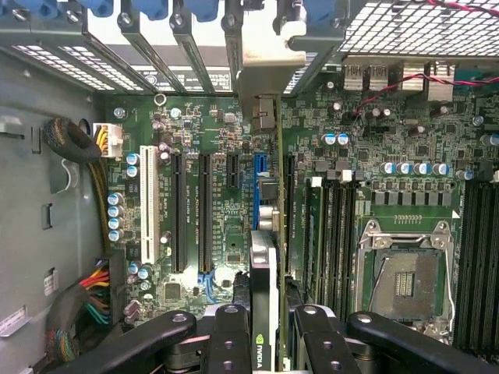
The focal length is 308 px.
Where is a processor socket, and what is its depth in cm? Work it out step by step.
Pixel: (405, 274)
Opposite edges: (356, 269), (446, 271)
Span in pixels = √((446 − 356)² + (271 − 269)²) = 90 px
Physical span ≈ 7.3 cm
Distance from the camera = focal length × physical span / span in pixels = 308 × 7.3 / 90 = 25.0 cm
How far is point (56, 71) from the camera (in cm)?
16.6
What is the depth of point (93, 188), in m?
0.23
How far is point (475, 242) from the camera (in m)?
0.24
